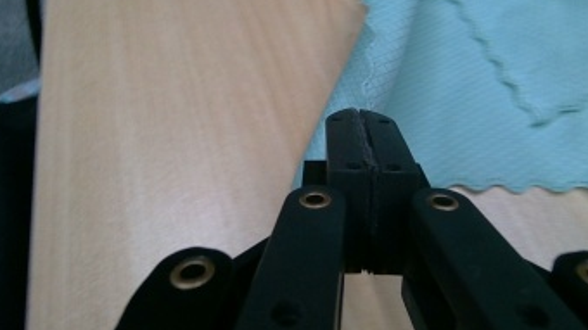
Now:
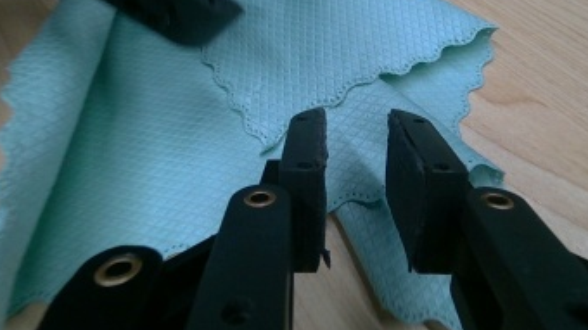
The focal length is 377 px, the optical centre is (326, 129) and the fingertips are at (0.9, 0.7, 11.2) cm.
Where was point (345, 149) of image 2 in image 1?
out of view
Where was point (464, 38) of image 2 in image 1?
out of view
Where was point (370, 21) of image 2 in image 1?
out of view
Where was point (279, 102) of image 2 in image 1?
[555, 85]
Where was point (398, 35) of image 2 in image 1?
out of view
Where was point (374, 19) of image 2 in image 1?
out of view
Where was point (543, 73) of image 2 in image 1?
out of view
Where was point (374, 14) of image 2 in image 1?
out of view
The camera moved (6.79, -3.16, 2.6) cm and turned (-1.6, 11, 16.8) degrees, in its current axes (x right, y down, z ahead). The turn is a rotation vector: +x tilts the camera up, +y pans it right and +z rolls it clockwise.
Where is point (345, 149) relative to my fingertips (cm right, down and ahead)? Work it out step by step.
Match in image 1: out of view, so can't triangulate
Estimated depth ≈ 11.7 cm
Right of the camera = (x − centre x) × depth ÷ focal length = (345 − 326) × 11.7 ÷ 377 = 0.6 cm
Down from the camera = (y − centre y) × depth ÷ focal length = (149 − 129) × 11.7 ÷ 377 = 0.6 cm
From the fingertips = (right, down, depth) − fingertips = (0.6, 0.6, 11.7) − (0.9, 0.7, 11.2) = (-0.3, -0.1, 0.5) cm
Would the fingertips close on that exact spot? yes
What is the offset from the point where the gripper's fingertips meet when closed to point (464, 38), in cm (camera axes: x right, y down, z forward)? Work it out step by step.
Match in image 1: out of view, so can't triangulate
Estimated depth ≈ 13.8 cm
Right of the camera = (x − centre x) × depth ÷ focal length = (464 − 326) × 13.8 ÷ 377 = 5.1 cm
Down from the camera = (y − centre y) × depth ÷ focal length = (38 − 129) × 13.8 ÷ 377 = -3.3 cm
From the fingertips = (right, down, depth) − fingertips = (5.1, -3.3, 13.8) − (0.9, 0.7, 11.2) = (4.2, -4.0, 2.6) cm
Would the fingertips close on that exact spot? no
